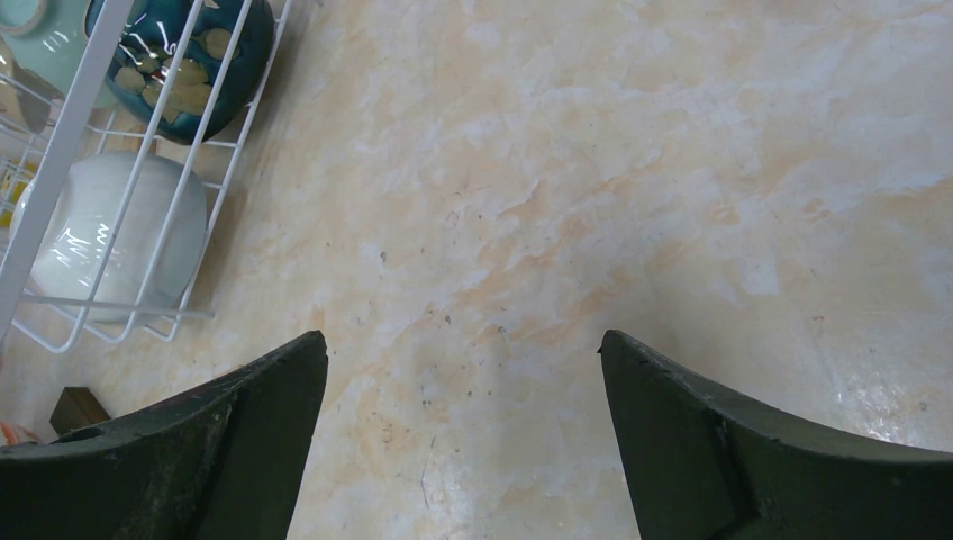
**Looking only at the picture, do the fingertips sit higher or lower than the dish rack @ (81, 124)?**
lower

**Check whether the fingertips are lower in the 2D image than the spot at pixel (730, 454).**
no

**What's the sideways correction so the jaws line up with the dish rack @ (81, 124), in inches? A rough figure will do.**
left 7 in

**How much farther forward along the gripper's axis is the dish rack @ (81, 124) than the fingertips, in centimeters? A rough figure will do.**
approximately 12 cm

